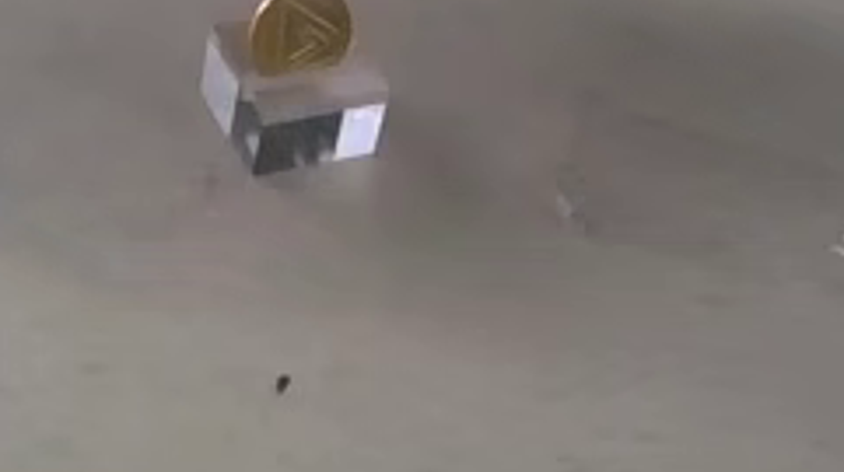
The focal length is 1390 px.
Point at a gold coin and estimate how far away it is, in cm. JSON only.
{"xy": [306, 29], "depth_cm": 27.0}
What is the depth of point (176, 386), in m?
0.223
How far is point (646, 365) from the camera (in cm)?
24.4
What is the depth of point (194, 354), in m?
0.229
